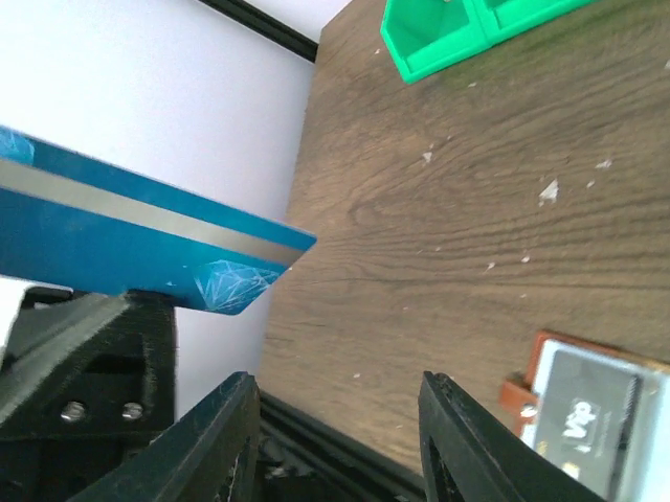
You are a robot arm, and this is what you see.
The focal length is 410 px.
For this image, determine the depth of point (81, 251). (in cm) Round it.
11 cm
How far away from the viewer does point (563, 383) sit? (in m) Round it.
0.28 m
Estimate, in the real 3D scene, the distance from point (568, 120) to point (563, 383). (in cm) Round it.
21 cm
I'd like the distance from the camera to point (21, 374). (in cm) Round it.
14 cm
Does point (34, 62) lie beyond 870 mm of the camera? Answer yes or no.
no
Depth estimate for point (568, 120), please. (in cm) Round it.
33 cm
